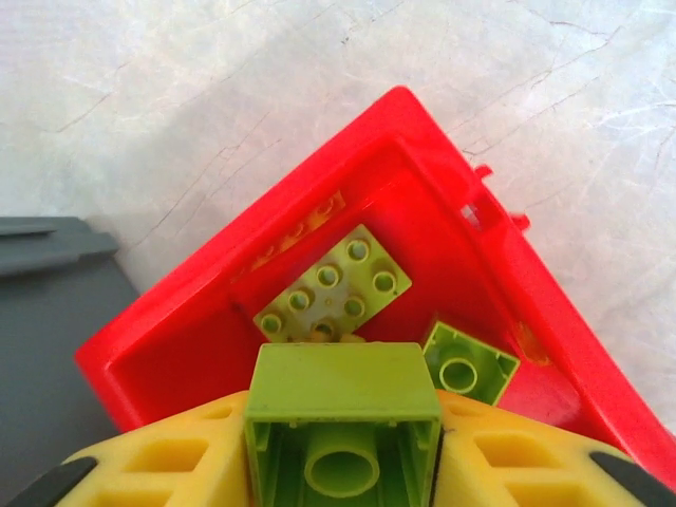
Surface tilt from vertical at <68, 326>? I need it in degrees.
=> 6 deg
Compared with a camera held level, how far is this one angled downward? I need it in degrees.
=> 76 deg
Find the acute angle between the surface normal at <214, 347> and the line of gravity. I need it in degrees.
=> 88 deg
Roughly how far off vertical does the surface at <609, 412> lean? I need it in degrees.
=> 81 deg
